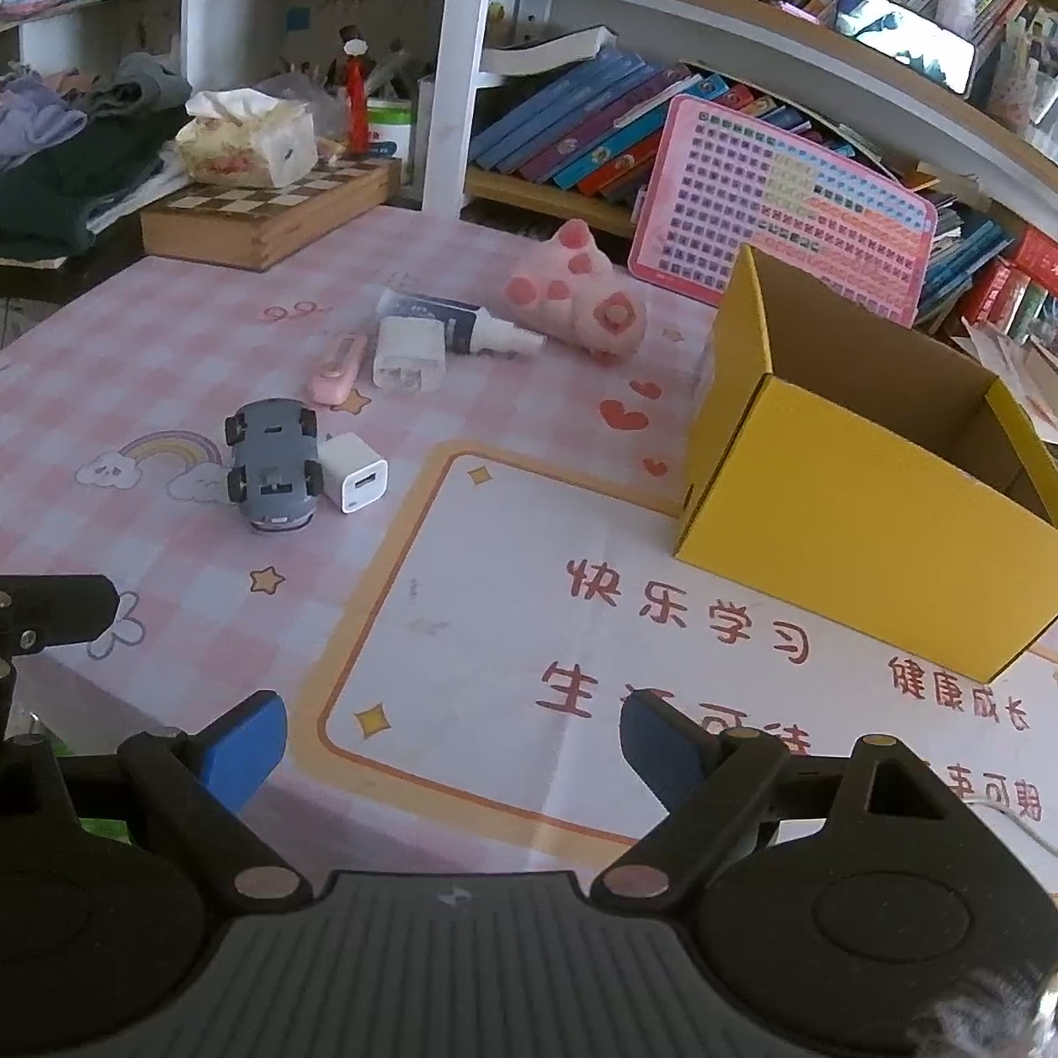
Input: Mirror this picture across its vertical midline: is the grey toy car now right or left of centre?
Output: right
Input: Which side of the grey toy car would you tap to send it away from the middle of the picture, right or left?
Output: right
